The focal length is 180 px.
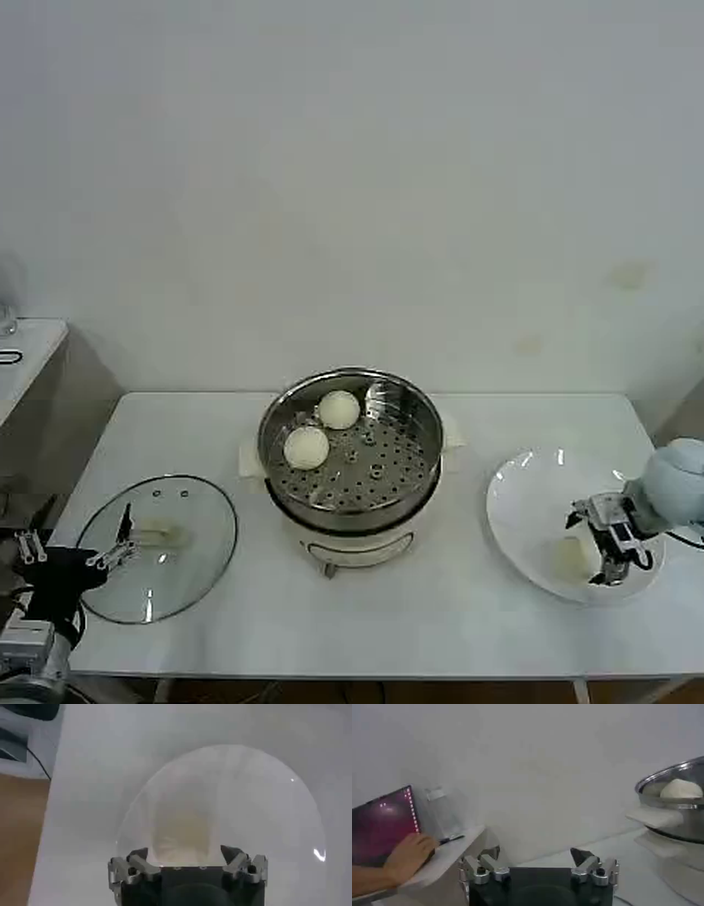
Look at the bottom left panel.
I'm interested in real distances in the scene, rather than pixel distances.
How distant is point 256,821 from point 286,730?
15.6cm

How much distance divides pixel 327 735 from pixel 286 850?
0.678 ft

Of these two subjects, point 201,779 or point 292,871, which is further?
point 292,871

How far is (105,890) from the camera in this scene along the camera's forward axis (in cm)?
23.4

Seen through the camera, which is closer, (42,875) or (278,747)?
(42,875)

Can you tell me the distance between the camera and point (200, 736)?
258mm

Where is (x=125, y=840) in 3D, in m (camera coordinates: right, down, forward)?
(-0.064, 0.040, 0.222)

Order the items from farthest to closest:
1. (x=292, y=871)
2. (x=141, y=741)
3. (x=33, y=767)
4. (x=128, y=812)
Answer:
1. (x=33, y=767)
2. (x=292, y=871)
3. (x=141, y=741)
4. (x=128, y=812)

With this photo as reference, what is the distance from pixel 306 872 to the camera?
0.280m

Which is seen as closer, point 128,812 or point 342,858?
point 128,812

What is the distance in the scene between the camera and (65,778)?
0.226m

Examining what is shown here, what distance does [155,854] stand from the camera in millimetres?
238

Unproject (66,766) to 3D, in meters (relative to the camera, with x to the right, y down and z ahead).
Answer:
(-0.141, -0.052, 0.226)

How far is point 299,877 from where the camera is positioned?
0.279m

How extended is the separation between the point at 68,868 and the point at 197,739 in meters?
0.245

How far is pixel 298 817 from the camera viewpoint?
26.9cm

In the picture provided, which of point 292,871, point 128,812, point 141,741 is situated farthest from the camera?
point 292,871

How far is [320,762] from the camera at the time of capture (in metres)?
0.295

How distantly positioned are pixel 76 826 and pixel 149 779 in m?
0.112

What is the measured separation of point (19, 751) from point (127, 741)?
0.682 m

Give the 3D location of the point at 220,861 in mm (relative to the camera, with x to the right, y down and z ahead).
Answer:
(63, 78, 258)

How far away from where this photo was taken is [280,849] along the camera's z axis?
0.274 meters

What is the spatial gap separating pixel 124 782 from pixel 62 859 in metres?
0.126
